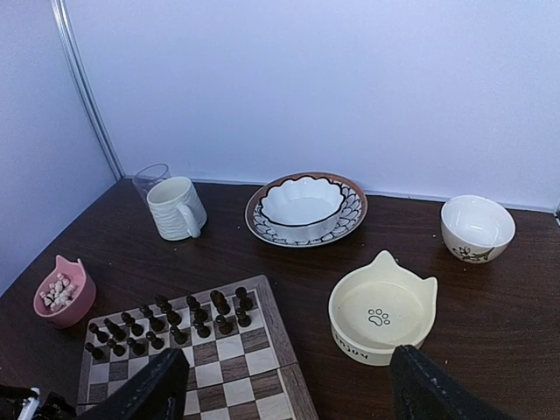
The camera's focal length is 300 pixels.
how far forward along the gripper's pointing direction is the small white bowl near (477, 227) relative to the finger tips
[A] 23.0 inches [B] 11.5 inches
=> [B]
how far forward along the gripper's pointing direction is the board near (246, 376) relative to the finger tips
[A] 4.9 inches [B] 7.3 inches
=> [A]
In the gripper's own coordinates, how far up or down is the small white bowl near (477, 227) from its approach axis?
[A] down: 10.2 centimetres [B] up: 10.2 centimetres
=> [A]
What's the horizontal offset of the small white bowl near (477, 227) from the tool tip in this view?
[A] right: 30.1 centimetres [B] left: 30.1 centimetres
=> [A]
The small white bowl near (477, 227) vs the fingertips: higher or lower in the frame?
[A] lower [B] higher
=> [B]
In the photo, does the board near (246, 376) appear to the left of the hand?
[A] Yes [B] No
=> [A]
